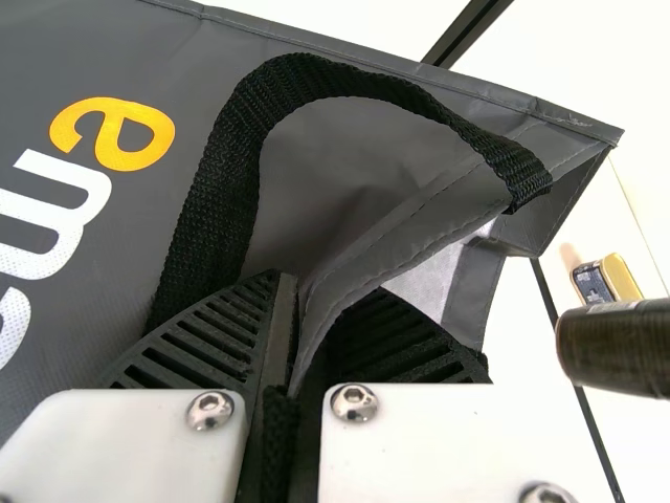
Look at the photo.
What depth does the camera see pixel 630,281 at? That's 52.6 centimetres.
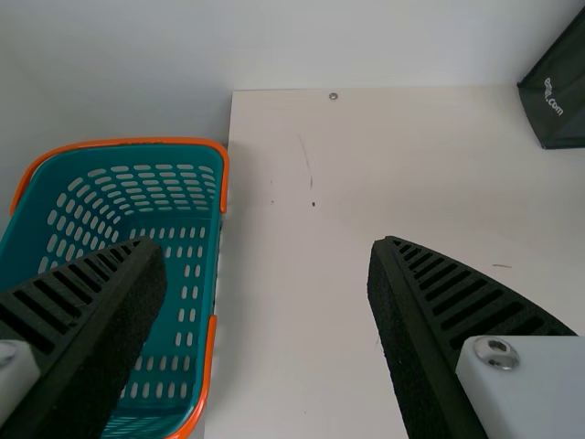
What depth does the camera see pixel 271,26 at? That's 51.9 centimetres.
